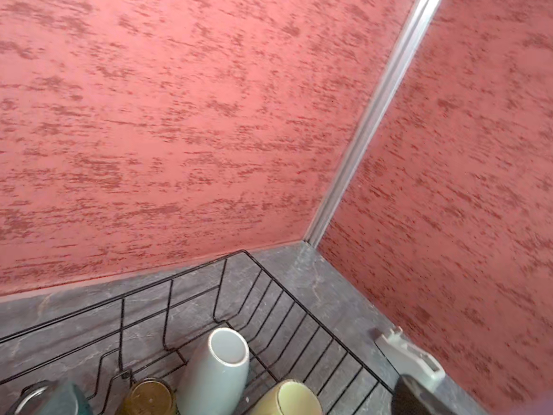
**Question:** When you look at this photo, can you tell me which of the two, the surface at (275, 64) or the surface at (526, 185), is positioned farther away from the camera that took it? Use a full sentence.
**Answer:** Of the pair the surface at (275, 64) and the surface at (526, 185), the one farther out is the surface at (526, 185).

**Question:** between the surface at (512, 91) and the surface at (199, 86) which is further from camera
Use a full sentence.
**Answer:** Of the pair the surface at (512, 91) and the surface at (199, 86), the one farther out is the surface at (512, 91).

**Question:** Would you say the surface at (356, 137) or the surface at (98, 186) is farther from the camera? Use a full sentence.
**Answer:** In this photo, of the surface at (356, 137) and the surface at (98, 186), the more distant one is the surface at (356, 137).

